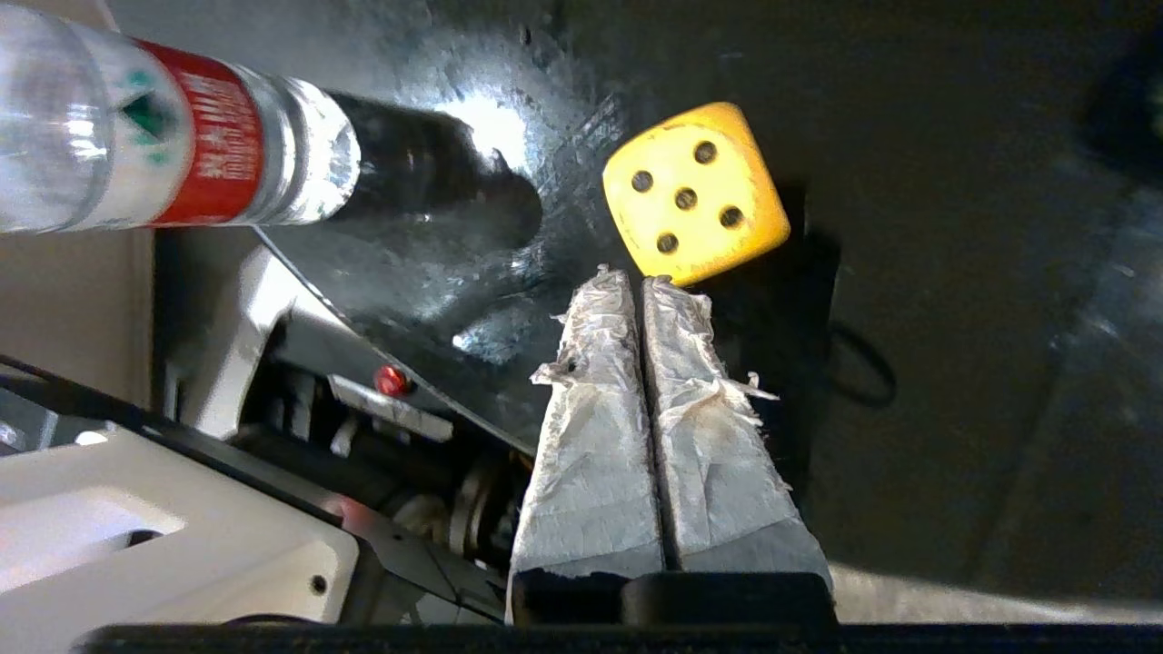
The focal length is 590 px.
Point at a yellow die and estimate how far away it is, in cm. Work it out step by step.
Location: (696, 210)
Edge pixels: (618, 228), (765, 165)
Size in pixels = √((765 - 618)² + (228 - 165)²) = 160 px
Real size ≈ 5.1 cm
Depth = focal length · real size / size in pixels = 590 · 5.1 / 160 = 18.8 cm
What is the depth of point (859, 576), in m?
0.24
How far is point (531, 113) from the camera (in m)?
0.25
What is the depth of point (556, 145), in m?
0.25
